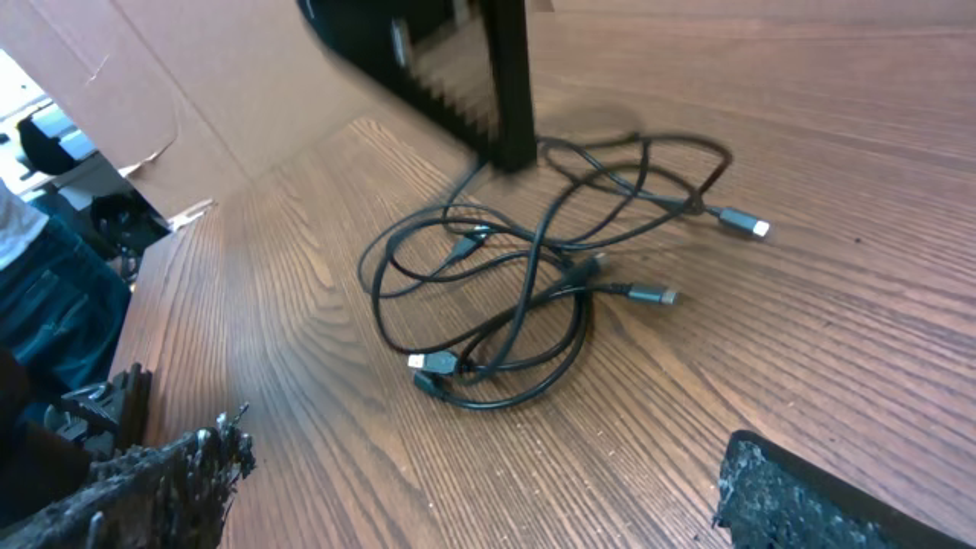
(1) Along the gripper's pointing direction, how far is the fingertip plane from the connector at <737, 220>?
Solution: 9.6 inches
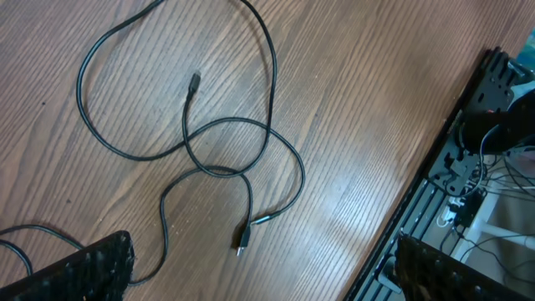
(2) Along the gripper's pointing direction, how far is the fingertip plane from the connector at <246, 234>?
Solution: 8.4 inches
